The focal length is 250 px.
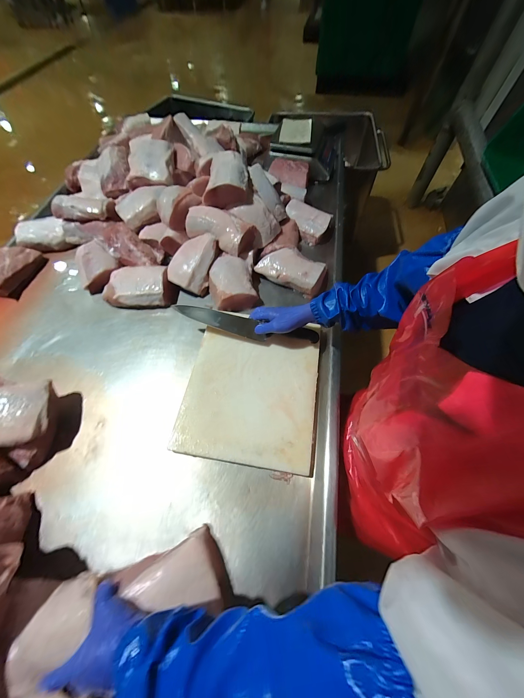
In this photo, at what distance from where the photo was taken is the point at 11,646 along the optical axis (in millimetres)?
359

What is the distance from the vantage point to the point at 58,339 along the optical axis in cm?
68.2

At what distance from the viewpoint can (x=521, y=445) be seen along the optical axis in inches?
5.21

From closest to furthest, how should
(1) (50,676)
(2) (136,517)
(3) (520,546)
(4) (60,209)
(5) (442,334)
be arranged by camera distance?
(3) (520,546) → (5) (442,334) → (1) (50,676) → (2) (136,517) → (4) (60,209)

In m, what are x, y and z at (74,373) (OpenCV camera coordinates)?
(-0.475, 0.061, 0.626)

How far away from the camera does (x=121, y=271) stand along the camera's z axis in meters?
0.72

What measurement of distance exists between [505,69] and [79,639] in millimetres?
3093

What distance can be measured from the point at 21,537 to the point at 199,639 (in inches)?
15.60

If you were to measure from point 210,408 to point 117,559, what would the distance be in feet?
1.01

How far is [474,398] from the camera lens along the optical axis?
0.17 metres

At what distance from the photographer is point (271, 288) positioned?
0.75 meters

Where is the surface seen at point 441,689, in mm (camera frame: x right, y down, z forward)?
(87, 164, 119)

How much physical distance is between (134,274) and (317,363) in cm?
58.2

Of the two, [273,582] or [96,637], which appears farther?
[273,582]

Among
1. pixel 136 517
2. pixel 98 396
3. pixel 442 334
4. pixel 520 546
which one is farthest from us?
pixel 98 396

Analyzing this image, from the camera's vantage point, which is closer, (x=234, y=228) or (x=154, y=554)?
(x=154, y=554)

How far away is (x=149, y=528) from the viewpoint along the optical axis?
0.47m

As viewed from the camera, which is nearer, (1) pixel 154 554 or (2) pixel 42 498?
(1) pixel 154 554

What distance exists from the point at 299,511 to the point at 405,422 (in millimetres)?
386

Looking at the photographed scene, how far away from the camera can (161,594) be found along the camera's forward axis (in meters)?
0.38

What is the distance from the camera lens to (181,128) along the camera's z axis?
95.7cm

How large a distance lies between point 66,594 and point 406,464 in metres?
0.55

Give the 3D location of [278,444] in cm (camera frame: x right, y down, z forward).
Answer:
(3.6, 20.4, 52.6)
